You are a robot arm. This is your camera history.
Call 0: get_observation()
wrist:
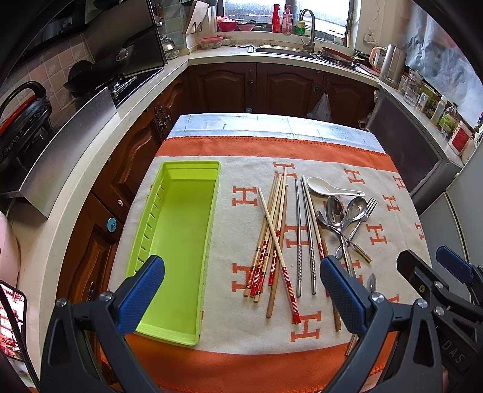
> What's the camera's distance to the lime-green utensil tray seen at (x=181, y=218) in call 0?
31.7 cm
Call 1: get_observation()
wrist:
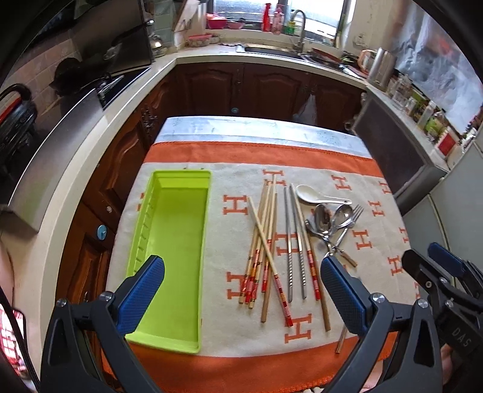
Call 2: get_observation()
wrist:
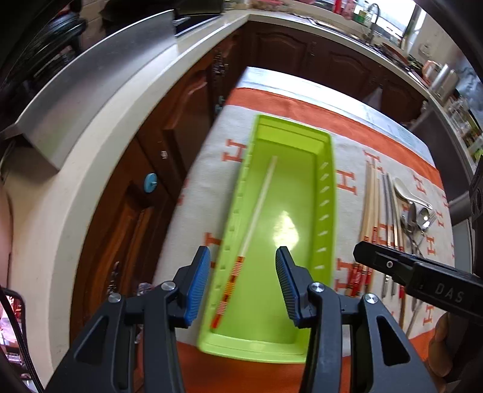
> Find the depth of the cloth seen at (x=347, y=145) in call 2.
29.9 cm
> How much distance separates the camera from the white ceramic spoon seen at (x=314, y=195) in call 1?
37.0 cm
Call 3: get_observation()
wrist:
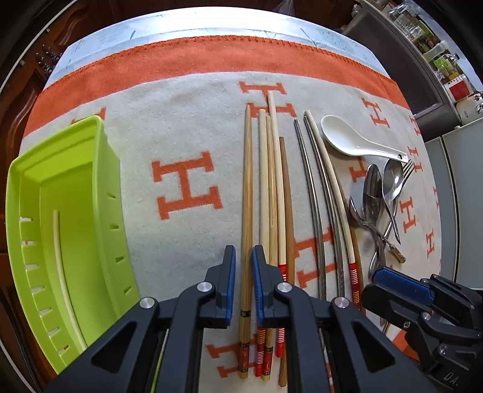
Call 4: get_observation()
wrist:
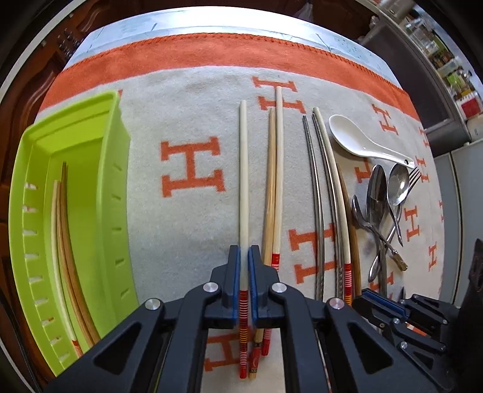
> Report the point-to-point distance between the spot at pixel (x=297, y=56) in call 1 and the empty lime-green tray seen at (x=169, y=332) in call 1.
141.3 cm
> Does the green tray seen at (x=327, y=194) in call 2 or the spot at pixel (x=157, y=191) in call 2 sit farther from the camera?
The spot at pixel (x=157, y=191) in call 2
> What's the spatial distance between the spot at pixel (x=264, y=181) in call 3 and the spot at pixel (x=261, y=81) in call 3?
10.4 cm
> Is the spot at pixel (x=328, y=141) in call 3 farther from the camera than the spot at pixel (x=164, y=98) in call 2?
No
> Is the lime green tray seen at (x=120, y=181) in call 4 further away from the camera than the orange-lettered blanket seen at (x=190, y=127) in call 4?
No
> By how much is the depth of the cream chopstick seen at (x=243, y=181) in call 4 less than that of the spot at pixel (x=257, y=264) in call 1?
15.6 cm
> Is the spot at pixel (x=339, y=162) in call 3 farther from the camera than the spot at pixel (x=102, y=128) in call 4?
Yes
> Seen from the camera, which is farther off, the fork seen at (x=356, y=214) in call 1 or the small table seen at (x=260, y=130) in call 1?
The small table
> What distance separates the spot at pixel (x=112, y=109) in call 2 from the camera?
17.1 cm
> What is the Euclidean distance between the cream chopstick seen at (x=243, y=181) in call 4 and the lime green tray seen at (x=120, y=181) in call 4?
8.8 cm
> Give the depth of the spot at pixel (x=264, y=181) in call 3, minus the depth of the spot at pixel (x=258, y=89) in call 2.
-21.2 cm
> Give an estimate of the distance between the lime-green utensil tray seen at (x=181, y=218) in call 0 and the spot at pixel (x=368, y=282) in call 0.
35.1 cm
